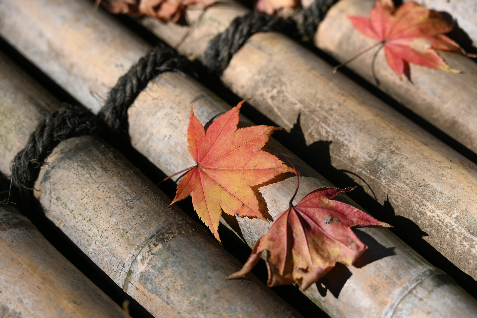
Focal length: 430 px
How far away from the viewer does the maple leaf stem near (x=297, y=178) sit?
~0.18 meters
